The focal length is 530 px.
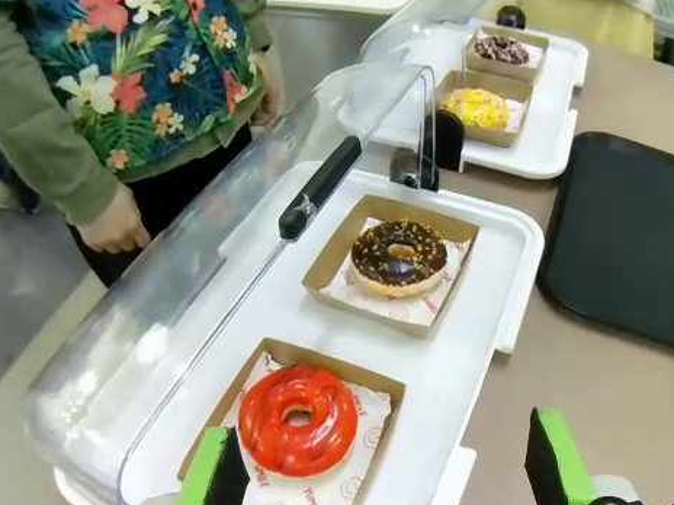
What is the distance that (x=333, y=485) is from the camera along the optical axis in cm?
37.2

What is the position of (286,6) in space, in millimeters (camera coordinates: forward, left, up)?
(1160, 120, 587)

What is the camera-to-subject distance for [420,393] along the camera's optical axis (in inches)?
16.79

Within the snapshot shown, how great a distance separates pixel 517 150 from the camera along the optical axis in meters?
0.662

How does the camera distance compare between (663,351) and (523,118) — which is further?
(523,118)

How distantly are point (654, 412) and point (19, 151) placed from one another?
27.92 inches

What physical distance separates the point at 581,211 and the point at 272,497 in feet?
1.519

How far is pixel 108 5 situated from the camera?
0.553 meters

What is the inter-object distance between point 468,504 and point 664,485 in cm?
17.1

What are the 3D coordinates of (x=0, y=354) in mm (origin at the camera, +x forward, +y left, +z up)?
(1619, 1225, -360)

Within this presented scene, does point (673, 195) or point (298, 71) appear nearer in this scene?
point (673, 195)

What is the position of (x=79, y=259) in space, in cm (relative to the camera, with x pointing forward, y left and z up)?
(191.4, 101.9, -1.9)

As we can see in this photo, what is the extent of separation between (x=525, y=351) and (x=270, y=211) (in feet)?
0.909

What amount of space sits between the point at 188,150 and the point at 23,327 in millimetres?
1406

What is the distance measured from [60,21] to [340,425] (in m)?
0.548

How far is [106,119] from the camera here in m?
0.639

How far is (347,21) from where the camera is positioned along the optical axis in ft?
3.721

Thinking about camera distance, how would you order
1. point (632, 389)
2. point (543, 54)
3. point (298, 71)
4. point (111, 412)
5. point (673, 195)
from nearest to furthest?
point (111, 412) < point (632, 389) < point (673, 195) < point (543, 54) < point (298, 71)

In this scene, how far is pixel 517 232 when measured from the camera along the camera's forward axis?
0.537 m

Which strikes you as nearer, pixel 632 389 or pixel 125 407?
pixel 125 407

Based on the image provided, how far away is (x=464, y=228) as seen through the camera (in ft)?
1.747

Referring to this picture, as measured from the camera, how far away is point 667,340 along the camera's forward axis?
436 mm

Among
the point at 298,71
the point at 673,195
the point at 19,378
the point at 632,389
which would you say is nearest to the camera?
the point at 632,389
